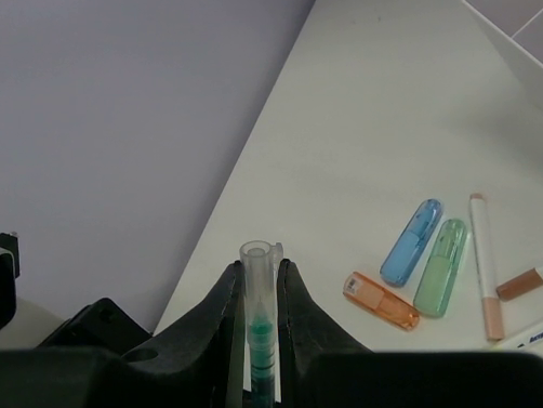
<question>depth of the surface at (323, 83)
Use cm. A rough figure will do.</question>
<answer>61 cm</answer>
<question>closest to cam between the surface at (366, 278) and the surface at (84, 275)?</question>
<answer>the surface at (366, 278)</answer>
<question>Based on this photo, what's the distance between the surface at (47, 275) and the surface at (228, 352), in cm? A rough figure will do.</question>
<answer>62 cm</answer>
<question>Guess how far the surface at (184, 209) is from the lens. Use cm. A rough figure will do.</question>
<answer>70 cm</answer>
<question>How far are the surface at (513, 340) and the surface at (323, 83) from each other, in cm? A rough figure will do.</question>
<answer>42 cm</answer>
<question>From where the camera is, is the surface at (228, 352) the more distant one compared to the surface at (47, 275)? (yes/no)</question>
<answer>no</answer>
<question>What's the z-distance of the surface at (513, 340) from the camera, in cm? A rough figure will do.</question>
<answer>29 cm</answer>
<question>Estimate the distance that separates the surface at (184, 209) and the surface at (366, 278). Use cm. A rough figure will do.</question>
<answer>38 cm</answer>
